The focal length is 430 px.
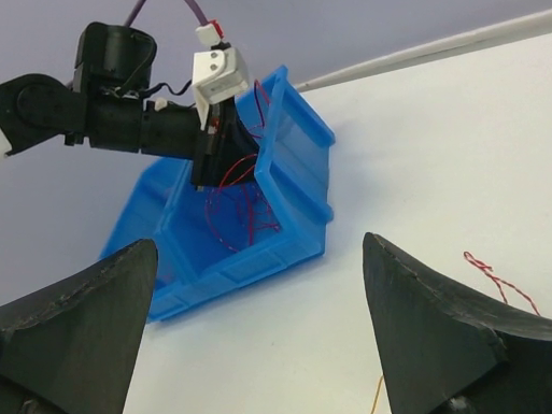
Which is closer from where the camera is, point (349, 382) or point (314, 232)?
point (349, 382)

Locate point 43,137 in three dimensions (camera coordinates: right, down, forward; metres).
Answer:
(-0.204, -0.061, 0.368)

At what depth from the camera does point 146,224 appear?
0.60m

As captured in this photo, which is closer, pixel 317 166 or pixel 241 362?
pixel 241 362

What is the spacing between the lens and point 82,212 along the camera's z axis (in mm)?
696

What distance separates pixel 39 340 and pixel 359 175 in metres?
0.42

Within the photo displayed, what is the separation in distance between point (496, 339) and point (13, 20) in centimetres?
76.9

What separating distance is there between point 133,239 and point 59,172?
0.661 ft

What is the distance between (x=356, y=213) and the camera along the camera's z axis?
0.44m

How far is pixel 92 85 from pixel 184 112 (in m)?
0.09

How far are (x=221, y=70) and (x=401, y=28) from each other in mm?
302

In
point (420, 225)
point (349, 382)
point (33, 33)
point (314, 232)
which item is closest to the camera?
point (349, 382)

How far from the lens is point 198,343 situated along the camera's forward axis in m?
0.49

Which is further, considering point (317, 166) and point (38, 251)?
point (38, 251)

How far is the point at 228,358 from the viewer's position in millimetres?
435

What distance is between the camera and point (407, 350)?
4.05 inches

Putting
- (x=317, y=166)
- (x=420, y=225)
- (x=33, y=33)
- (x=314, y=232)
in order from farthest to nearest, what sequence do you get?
(x=33, y=33) → (x=317, y=166) → (x=314, y=232) → (x=420, y=225)

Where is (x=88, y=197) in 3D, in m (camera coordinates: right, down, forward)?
(-0.310, -0.016, 0.700)

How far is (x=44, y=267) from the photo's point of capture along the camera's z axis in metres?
0.67

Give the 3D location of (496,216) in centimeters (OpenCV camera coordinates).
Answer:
(16.7, 0.7, 32.1)

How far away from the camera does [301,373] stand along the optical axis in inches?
14.15

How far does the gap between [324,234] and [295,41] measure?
393 mm

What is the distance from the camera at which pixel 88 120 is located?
39.6 centimetres
